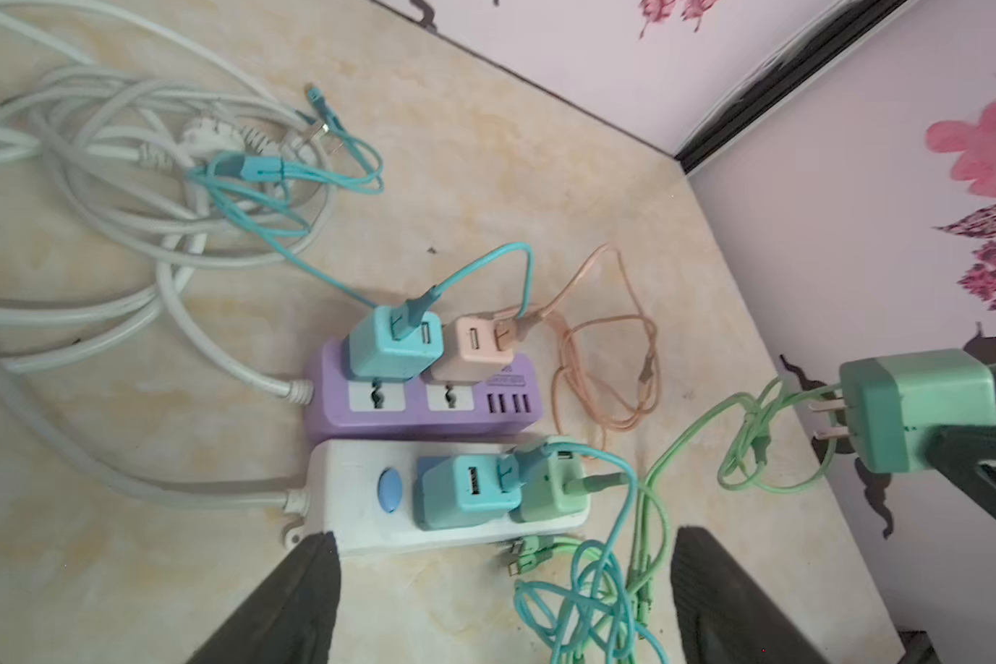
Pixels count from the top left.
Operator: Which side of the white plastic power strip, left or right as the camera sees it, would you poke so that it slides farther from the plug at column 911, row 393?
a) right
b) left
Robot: a) right
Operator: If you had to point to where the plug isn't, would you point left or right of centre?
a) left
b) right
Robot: a) left
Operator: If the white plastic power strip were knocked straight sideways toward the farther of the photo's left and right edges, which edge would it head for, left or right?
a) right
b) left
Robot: a) right
